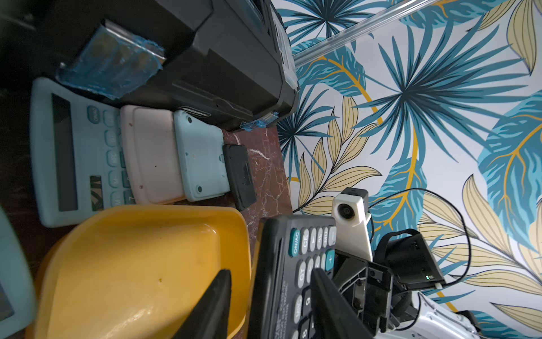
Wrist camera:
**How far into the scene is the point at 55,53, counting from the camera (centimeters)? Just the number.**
12.7

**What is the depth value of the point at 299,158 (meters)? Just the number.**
0.812

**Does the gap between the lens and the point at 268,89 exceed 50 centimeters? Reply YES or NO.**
NO

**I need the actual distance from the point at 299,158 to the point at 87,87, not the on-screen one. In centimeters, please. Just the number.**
70.8

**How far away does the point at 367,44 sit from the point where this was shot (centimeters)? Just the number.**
70.1

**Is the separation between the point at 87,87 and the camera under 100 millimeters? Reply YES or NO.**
NO

